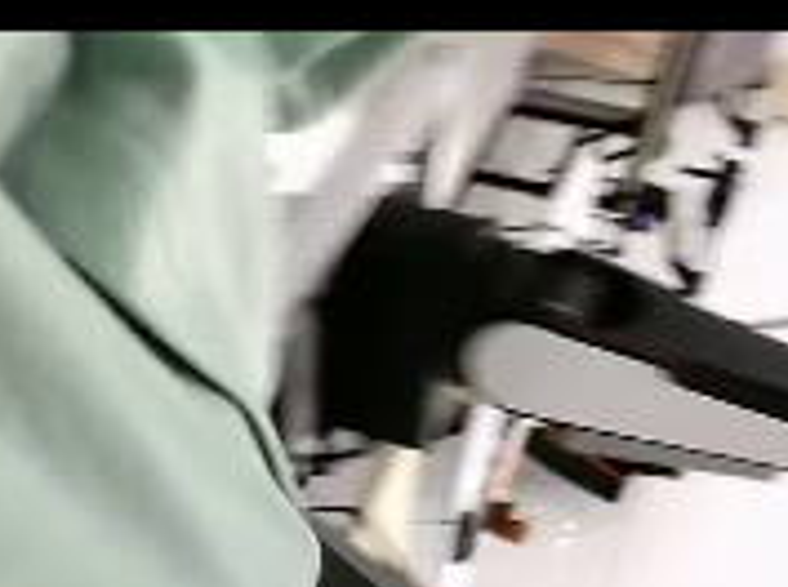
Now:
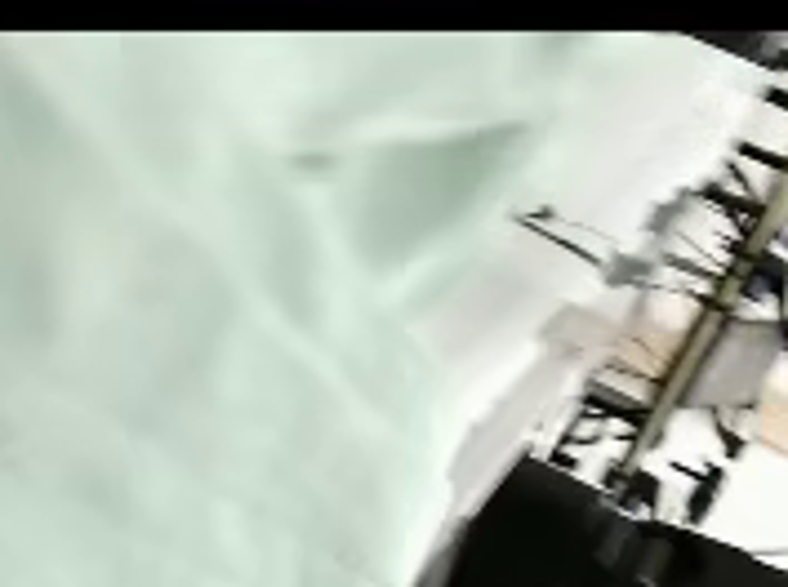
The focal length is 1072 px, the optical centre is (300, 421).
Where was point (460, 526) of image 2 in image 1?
[307, 300]
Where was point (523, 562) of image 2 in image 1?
[392, 324]
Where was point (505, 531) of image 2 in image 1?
[361, 292]
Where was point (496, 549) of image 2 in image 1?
[357, 316]
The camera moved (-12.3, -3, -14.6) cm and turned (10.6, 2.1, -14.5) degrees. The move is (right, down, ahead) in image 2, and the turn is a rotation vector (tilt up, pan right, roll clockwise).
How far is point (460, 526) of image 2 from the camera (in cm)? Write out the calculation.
Match in image 1: (307, 300)
Lens distortion: small
Corrected for the turn = (307, 300) rotated by (-10.6, -2.1, 14.5) degrees = (273, 498)
Parallax in x = 273 - 460 = -187 px
Pixels from centre = 273 - 300 = -27 px
Depth = (focal length * move right - pixels from centre * move ahead) / parallax = (1072 * (-12.3) - (-27) * (-14.6)) / (-187) = (-13185.6 - 394.2) / (-187) = -13579.8 / (-187) = 72.6 cm
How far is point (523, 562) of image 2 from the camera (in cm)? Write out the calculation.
Match in image 1: (392, 324)
Lens distortion: small
Corrected for the turn = (392, 324) rotated by (-10.6, -2.1, 14.5) degrees = (349, 542)
Parallax in x = 349 - 523 = -174 px
Pixels from centre = 349 - 300 = 49 px
Depth = (focal length * move right - pixels from centre * move ahead) / parallax = (1072 * (-12.3) - 49 * (-14.6)) / (-174) = (-13185.6 - (-715.4)) / (-174) = -12470.2 / (-174) = 71.7 cm
